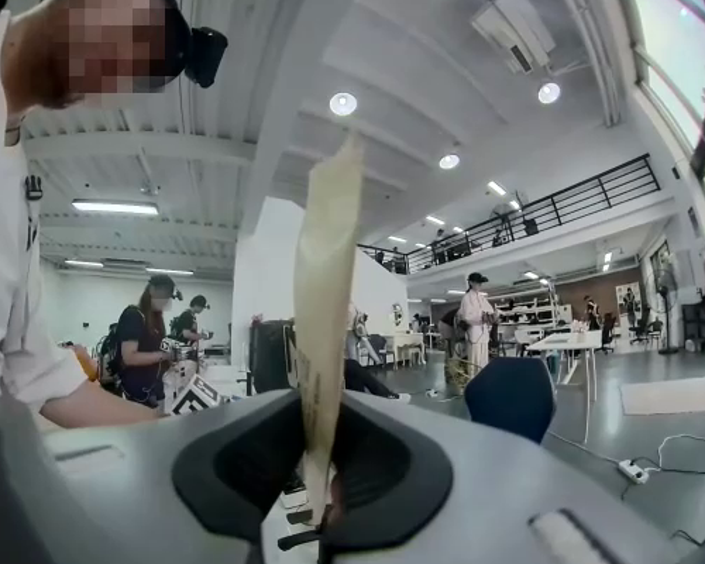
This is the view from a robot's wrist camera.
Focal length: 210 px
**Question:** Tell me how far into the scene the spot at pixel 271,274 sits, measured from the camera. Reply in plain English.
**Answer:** Estimated at 3.34 metres.

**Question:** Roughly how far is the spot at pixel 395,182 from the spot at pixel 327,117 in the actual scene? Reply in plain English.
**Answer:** I get 3.60 metres.

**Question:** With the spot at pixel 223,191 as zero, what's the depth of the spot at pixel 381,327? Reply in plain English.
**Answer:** The spot at pixel 381,327 sits 2.64 metres further back.

